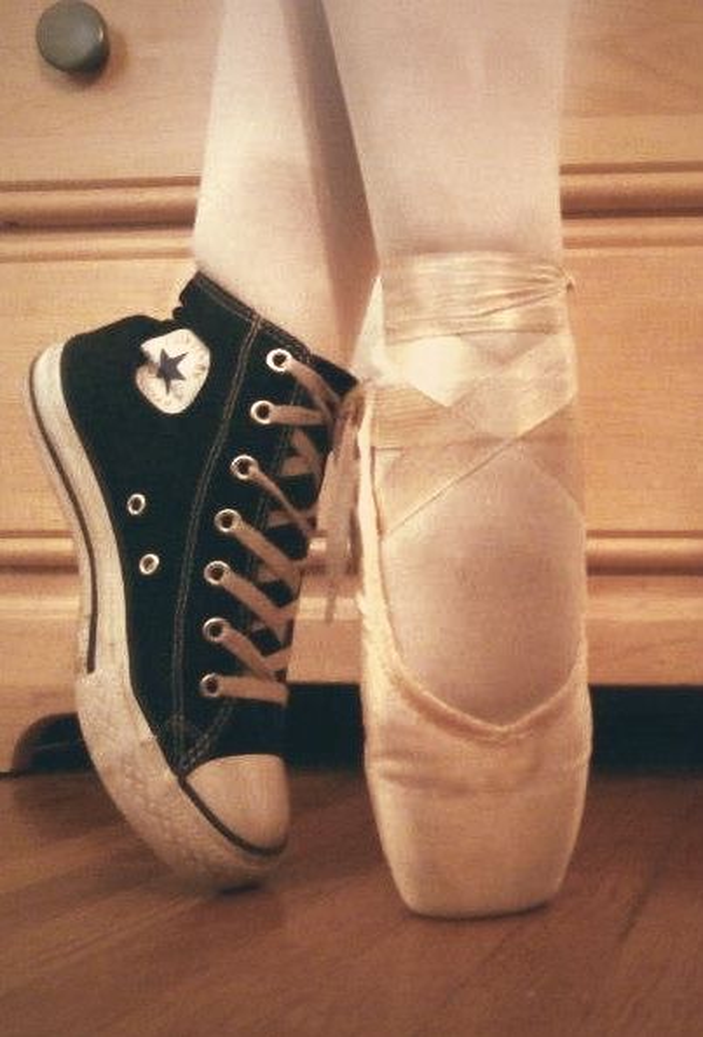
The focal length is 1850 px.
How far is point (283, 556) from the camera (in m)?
0.71
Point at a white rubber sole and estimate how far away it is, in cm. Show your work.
Location: (110, 670)
Edge pixels: (37, 361), (199, 884)
Span in the image = √((199 − 37)² + (884 − 361)²) = 548 px
Real span ≈ 20.7 cm
Distance from the camera = focal length × real span / span in the image = 1850 × 20.7 / 548 = 69.9 cm
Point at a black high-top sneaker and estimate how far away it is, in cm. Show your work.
Location: (187, 562)
Edge pixels: (187, 284), (197, 881)
Span in the image = √((197 − 187)² + (881 − 284)²) = 597 px
Real span ≈ 22.8 cm
Distance from the camera = focal length × real span / span in the image = 1850 × 22.8 / 597 = 70.7 cm
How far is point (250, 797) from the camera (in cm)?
69.5
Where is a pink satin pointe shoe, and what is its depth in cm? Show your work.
Location: (421, 741)
Edge pixels: (468, 914), (473, 255)
Span in the image = √((473 − 468)² + (914 − 255)²) = 659 px
Real span ≈ 23.6 cm
Distance from the camera = focal length × real span / span in the image = 1850 × 23.6 / 659 = 66.3 cm
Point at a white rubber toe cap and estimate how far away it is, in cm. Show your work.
Location: (245, 799)
Edge pixels: (203, 764), (286, 837)
Span in the image = √((286 − 203)² + (837 − 764)²) = 111 px
Real span ≈ 4.2 cm
Distance from the camera = focal length × real span / span in the image = 1850 × 4.2 / 111 = 70.0 cm
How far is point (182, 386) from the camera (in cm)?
71.3
